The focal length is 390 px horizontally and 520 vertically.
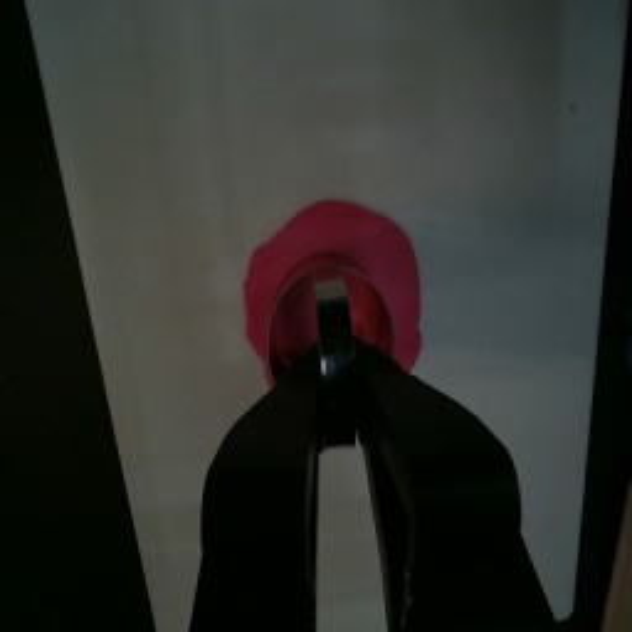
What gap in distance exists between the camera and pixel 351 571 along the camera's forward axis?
0.854 feet

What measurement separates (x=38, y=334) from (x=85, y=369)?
0.097 feet

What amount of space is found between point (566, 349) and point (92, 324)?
28.0 centimetres

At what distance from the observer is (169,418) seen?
0.23m

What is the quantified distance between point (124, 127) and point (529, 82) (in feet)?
0.69

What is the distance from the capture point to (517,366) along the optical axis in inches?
9.14

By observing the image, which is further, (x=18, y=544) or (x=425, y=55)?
(x=18, y=544)

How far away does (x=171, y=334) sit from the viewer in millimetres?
223

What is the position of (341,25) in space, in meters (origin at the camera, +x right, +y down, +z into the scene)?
(0.014, -0.108, 0.191)

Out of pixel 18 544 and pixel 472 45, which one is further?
pixel 18 544

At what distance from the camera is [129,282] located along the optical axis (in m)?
0.22

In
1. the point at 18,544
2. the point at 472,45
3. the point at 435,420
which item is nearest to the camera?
the point at 435,420

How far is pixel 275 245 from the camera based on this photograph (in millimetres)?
211

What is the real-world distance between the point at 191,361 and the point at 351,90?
144mm

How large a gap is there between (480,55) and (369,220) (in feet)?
0.27

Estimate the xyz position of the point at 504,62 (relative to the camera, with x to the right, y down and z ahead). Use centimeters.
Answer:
(9.8, -9.8, 19.6)

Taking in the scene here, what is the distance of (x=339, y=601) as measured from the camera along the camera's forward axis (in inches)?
10.46

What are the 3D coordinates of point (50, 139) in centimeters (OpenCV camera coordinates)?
(-13.7, -6.9, 20.0)

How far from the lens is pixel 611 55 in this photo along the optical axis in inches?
7.73

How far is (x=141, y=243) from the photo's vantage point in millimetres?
212

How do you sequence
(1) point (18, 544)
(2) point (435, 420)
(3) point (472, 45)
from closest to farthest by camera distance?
(2) point (435, 420) → (3) point (472, 45) → (1) point (18, 544)
